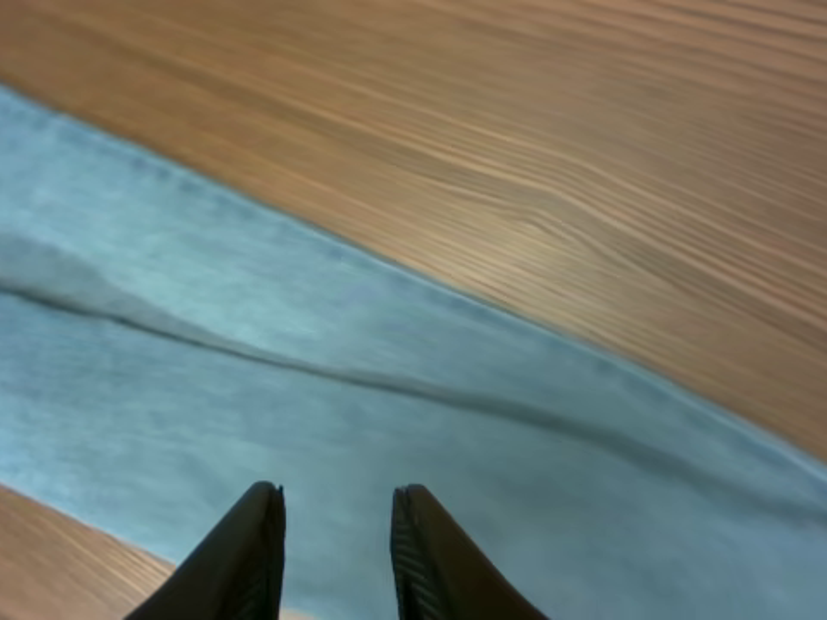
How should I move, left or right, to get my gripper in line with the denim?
left

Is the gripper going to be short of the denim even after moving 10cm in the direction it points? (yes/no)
yes

